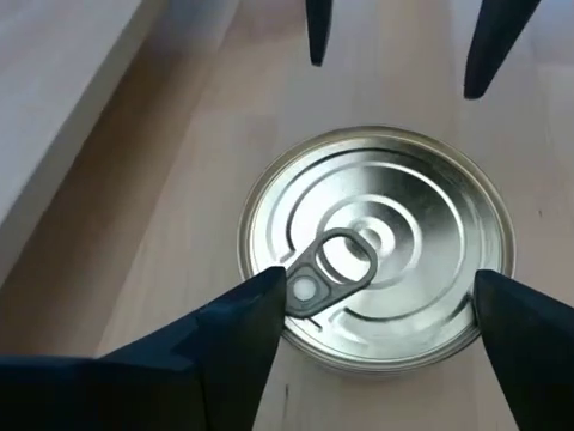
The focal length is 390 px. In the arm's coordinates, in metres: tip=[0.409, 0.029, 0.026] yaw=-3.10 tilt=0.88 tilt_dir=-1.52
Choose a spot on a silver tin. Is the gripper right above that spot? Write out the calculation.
Silver tin: at (378, 181)
Where the gripper would land: (379, 299)
Offset right in the image ≈ 0.001 m
Offset up in the image ≈ 0.038 m
Image right, in the arm's axes = (cos(yaw), sin(yaw)) = (cos(-3.10), sin(-3.10)) = (-0.999, -0.042)
Image up, in the arm's axes = (-sin(yaw), cos(yaw)) = (0.042, -0.999)
Move = offset right × image right + offset up × image up = 0.001 × (-0.999, -0.042) + 0.038 × (0.042, -0.999) = (0.001, -0.038) m
Target = tip + move = (0.409, 0.029) + (0.001, -0.038) = (0.410, -0.009) m
Length of the move = √(0.001² + (-0.038)²) = 0.038 m
Lined up (within 0.02 m)? 0.038 ≥ 0.02, so no
